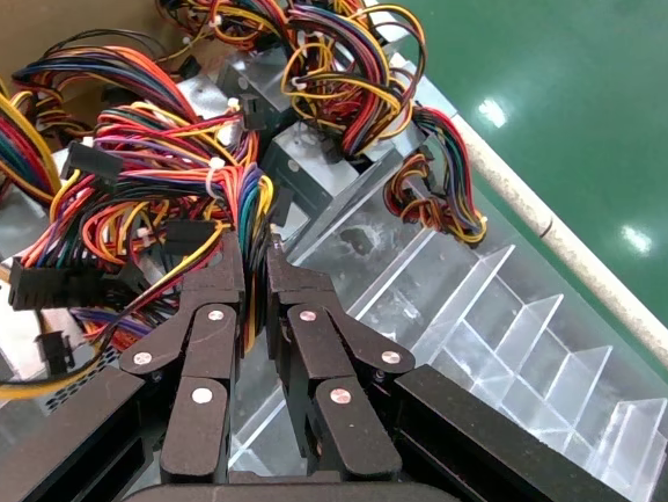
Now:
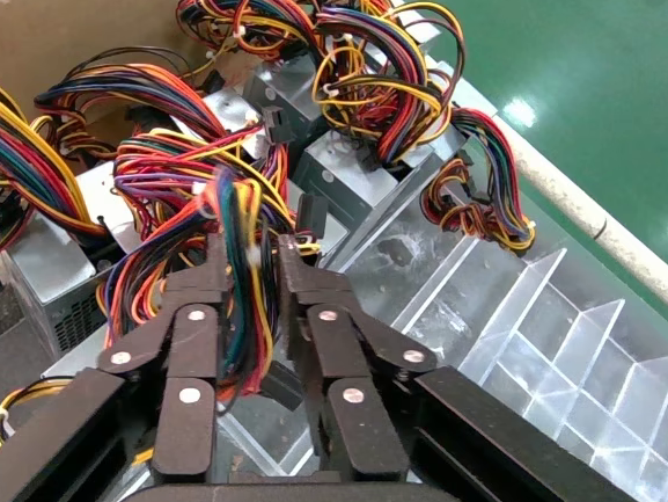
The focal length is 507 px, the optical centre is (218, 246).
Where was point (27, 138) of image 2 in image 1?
[6, 112]
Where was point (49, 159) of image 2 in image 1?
[26, 134]
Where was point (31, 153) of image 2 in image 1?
[10, 128]
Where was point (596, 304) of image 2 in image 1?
[539, 298]
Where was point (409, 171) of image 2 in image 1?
[370, 164]
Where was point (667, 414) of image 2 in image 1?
[592, 400]
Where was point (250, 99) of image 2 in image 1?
[223, 87]
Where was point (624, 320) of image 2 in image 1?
[562, 313]
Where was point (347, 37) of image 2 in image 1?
[318, 34]
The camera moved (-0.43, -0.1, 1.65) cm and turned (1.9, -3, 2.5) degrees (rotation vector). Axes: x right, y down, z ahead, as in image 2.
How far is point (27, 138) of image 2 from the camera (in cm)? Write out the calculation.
In image 1: (6, 112)
Lens distortion: small
With the camera's turn undone = (6, 112) rotated by (-1.9, 3, -2.5) degrees = (33, 141)
Parallax in x = 33 − 27 = 6 px, too small to triangulate
Estimated depth ≈ 23.2 cm
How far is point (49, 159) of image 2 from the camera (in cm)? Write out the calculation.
In image 1: (26, 134)
Lens distortion: small
With the camera's turn undone = (26, 134) rotated by (-1.9, 3, -2.5) degrees = (53, 161)
Parallax in x = 53 − 49 = 4 px, too small to triangulate
Estimated depth ≈ 24.0 cm
